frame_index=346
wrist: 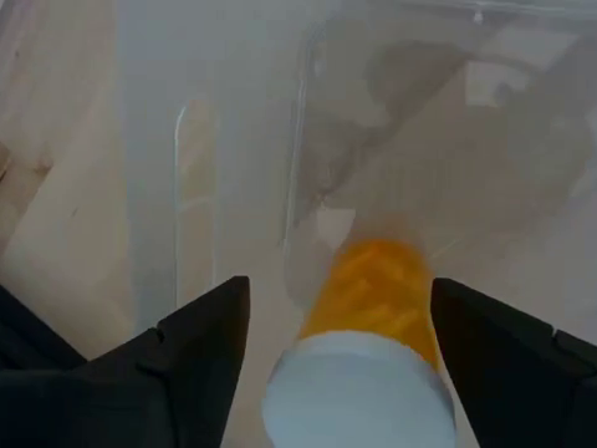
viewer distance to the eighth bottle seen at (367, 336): 9.1 centimetres.
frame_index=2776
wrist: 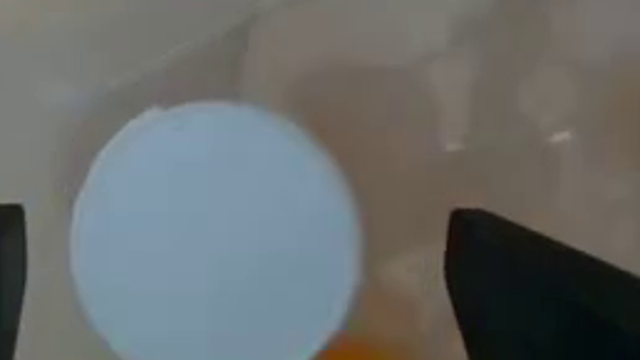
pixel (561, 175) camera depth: 20.2 centimetres.
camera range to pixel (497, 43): 19.8 centimetres.
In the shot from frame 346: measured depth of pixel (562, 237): 13.9 centimetres.
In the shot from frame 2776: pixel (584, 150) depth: 20.1 centimetres.
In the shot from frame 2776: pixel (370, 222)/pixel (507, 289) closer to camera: Pixel (507, 289).
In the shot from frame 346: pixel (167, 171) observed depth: 16.4 centimetres.
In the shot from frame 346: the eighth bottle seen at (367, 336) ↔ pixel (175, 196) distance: 10.7 centimetres.
